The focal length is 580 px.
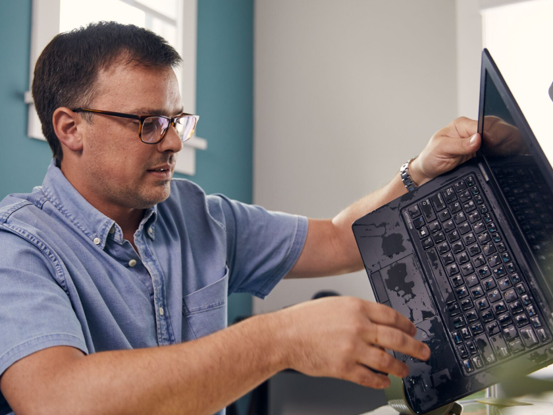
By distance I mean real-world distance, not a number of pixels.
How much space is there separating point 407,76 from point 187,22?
1.04 m

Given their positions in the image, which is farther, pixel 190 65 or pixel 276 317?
pixel 190 65

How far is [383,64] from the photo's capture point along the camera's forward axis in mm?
2802

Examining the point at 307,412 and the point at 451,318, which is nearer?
the point at 451,318

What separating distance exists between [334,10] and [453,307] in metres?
2.50

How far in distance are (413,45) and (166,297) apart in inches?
81.5

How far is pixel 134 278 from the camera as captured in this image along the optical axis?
3.36 feet

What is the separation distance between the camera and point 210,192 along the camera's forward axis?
2.72 metres

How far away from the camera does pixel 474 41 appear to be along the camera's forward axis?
256 centimetres

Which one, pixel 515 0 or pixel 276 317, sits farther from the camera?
pixel 515 0

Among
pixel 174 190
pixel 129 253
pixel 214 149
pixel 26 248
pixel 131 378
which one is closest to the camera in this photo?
pixel 131 378

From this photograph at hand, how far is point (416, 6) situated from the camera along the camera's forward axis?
273 cm

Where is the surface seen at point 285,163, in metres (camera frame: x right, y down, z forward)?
(0.04, -0.23, 3.03)

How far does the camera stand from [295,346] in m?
0.65

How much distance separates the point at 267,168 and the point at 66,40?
2.00m

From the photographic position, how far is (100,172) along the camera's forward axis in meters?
1.09

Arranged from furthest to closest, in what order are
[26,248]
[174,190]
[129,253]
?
1. [174,190]
2. [129,253]
3. [26,248]

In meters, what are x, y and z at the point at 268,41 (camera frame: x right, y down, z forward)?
(-0.04, -0.90, 3.15)

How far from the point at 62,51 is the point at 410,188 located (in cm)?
73

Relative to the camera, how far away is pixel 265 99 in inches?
123

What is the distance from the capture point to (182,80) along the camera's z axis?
2.56 m

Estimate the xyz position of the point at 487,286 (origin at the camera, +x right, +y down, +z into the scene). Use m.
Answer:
(0.25, 0.09, 0.71)

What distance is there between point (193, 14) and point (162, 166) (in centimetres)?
178
